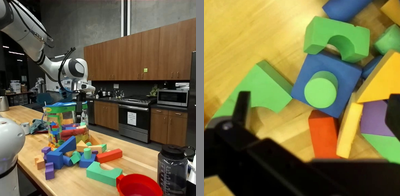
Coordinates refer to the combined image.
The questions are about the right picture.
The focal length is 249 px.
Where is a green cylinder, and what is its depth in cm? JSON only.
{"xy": [320, 91], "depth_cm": 29.9}
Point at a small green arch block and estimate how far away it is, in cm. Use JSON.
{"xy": [316, 33], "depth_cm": 30.3}
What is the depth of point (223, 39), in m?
0.418
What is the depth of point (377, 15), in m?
0.340
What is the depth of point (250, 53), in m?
0.409
